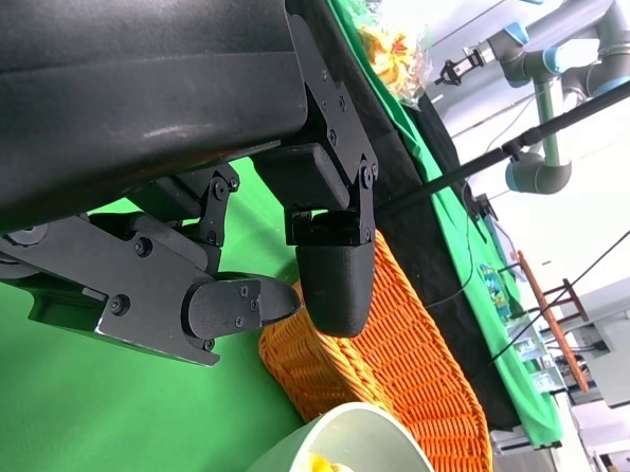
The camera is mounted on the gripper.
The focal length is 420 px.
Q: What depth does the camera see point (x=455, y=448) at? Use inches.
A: 16.7 in
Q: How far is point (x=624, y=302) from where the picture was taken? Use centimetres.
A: 138.3 cm
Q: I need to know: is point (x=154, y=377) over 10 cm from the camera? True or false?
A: True
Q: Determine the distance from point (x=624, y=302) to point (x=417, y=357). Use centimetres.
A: 133.2 cm
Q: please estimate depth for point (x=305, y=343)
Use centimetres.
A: 28.8 cm
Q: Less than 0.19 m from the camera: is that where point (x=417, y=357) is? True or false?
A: False
